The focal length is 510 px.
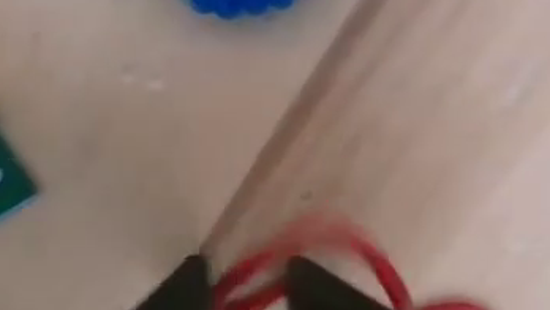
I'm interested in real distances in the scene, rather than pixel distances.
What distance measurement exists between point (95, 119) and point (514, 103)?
0.072m

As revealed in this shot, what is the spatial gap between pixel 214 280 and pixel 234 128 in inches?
1.20

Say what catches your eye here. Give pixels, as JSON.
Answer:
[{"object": "red band", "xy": [365, 285]}]

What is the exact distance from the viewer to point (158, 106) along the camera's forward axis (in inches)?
3.38

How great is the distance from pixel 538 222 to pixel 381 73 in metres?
0.043

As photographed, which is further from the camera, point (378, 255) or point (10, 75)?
point (378, 255)

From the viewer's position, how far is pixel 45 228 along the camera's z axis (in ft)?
0.292

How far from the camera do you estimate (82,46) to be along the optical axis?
0.266 ft

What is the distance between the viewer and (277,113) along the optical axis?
3.52 inches

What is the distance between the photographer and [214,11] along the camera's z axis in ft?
0.263

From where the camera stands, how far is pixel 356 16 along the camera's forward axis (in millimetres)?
87

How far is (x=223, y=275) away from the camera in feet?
0.320

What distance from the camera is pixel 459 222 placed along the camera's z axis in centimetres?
10.1

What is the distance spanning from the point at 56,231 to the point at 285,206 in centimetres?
4.3

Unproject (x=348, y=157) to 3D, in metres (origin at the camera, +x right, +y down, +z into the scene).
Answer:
(0.013, 0.001, 0.094)

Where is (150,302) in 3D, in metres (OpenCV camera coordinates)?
(-0.020, 0.023, 0.078)
